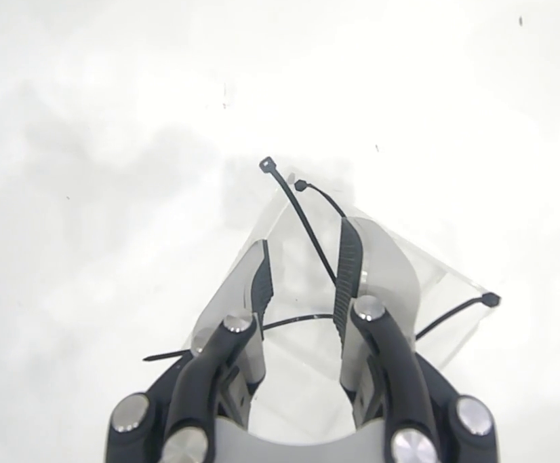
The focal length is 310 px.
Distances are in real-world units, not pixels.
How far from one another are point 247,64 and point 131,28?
0.061 meters

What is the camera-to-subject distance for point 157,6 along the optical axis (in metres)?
0.157

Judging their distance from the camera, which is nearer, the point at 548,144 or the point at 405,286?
the point at 405,286

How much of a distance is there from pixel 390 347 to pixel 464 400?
0.020 meters

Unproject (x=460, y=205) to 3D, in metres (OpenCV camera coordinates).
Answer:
(0.090, -0.013, 0.142)

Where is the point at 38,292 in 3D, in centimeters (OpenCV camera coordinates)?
(-14.4, 3.7, 19.5)

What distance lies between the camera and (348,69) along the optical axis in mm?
143

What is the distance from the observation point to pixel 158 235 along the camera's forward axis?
17.5 centimetres

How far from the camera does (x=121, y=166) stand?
0.173 m

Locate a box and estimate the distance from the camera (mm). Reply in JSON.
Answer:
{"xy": [443, 290], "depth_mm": 149}

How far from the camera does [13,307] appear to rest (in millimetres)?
199

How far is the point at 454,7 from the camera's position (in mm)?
131

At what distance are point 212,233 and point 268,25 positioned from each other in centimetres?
10.6

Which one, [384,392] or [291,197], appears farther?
[291,197]

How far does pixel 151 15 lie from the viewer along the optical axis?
0.518ft

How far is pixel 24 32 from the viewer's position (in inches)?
6.74

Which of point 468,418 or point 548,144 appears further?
point 548,144

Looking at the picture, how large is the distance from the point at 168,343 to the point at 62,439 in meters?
0.107
